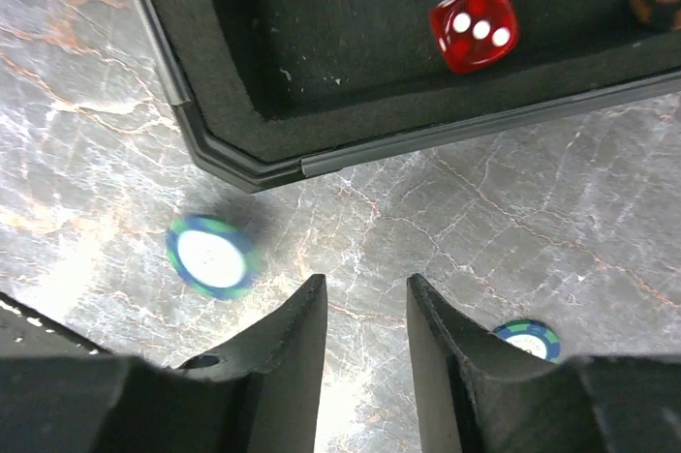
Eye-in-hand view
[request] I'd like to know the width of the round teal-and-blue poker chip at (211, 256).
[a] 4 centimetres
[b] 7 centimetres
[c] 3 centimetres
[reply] a
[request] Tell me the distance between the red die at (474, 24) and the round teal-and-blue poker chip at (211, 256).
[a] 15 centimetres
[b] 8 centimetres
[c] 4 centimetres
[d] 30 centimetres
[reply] a
